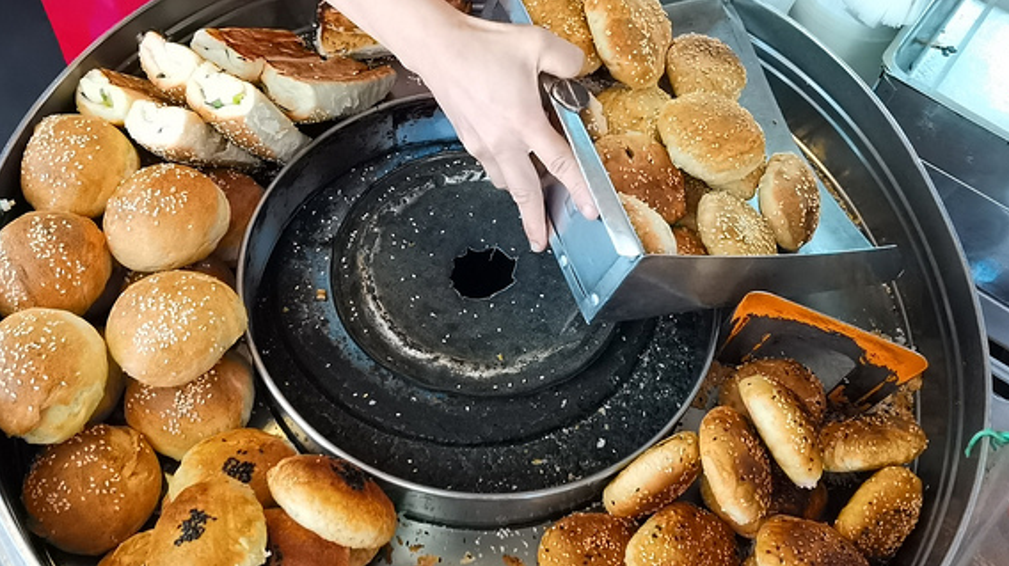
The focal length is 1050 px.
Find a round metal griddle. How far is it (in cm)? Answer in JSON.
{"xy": [446, 332], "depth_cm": 74.7}
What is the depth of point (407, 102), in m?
0.84
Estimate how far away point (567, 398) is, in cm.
72.6
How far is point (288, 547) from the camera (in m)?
0.64
